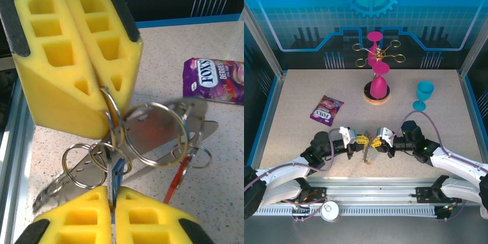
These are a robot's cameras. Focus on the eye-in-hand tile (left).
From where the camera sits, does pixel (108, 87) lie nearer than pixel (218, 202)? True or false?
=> true
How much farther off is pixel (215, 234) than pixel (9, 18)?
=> Pixel (215, 234) is farther by 16 cm.
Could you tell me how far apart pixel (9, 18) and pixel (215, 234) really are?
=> Looks like 27 cm.
